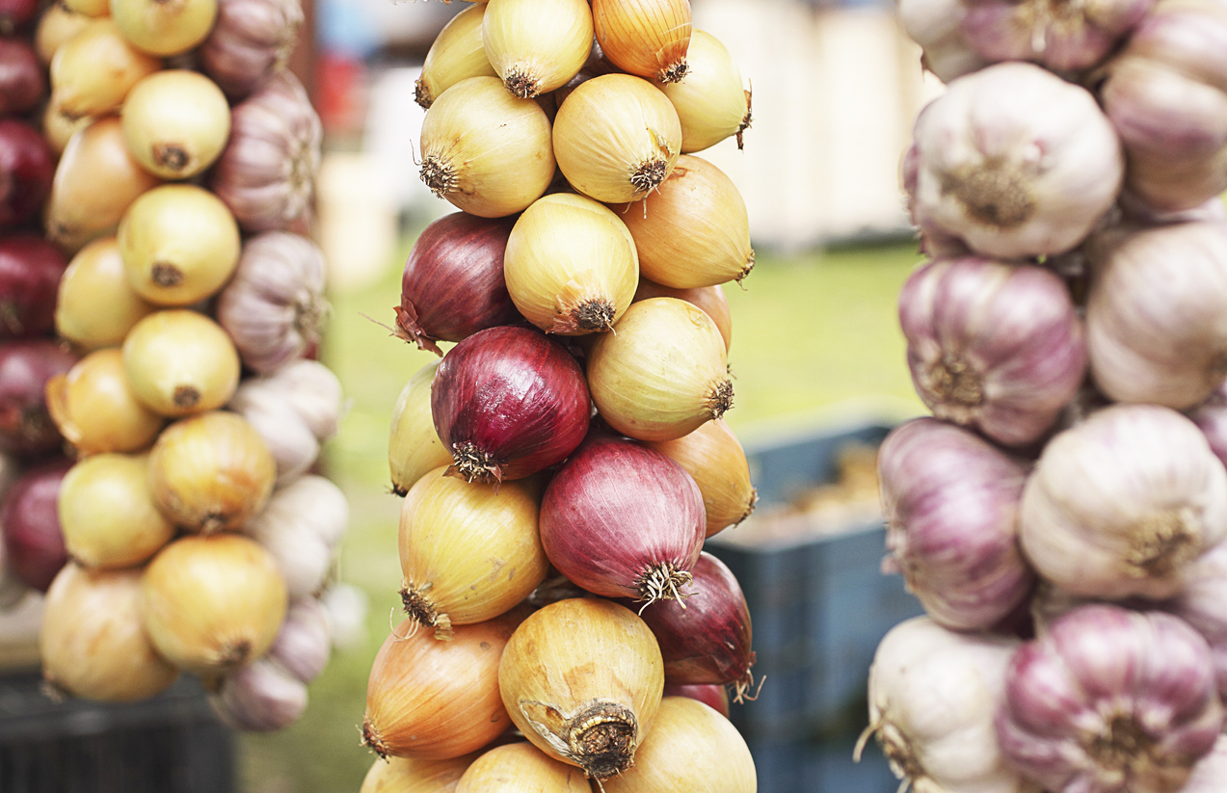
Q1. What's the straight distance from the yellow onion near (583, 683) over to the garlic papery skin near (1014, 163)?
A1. 21 centimeters

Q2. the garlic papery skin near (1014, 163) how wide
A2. 6 centimeters

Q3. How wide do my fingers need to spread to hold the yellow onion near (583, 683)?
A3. 6 centimeters

